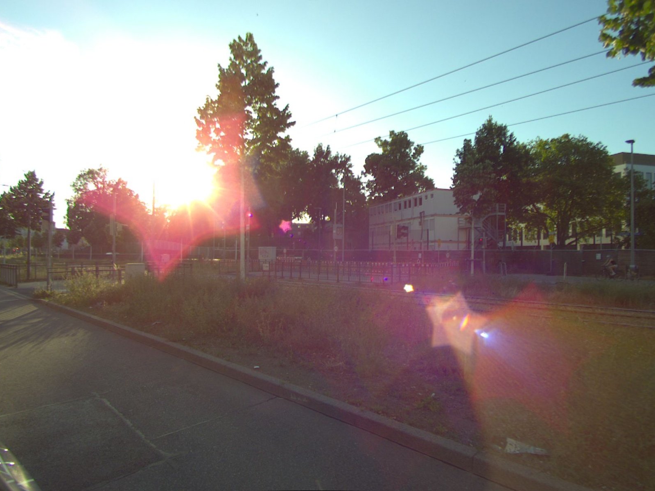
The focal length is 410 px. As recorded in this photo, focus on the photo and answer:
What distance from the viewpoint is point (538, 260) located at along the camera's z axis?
3704cm

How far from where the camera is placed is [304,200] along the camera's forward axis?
54.6m

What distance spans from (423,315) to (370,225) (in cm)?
5181

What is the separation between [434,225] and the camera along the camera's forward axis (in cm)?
4446

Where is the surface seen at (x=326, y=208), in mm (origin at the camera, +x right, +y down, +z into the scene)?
(-171, -4544, 51646)

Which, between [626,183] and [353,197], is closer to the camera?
[353,197]

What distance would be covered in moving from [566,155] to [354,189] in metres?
28.7

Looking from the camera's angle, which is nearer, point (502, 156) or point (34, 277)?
point (34, 277)

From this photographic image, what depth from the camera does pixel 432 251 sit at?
4509cm

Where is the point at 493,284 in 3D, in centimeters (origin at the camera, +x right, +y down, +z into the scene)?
(657, 149, 1639)

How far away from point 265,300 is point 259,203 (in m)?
70.6

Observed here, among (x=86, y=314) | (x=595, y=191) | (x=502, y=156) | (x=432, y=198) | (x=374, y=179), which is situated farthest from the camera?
(x=374, y=179)

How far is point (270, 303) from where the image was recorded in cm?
748

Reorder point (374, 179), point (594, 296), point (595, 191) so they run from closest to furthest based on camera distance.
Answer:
point (594, 296), point (595, 191), point (374, 179)

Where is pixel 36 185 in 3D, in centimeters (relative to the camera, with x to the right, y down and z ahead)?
(-1709, -345, 2352)

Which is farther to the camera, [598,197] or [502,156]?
[598,197]

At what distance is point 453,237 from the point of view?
45.2m

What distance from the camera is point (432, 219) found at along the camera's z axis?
148 ft

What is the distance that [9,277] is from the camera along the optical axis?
17705 millimetres

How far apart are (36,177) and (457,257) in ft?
105

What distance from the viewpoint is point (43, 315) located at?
9.61m

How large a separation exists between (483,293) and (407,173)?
53837 millimetres

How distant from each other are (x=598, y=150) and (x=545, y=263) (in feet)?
91.1
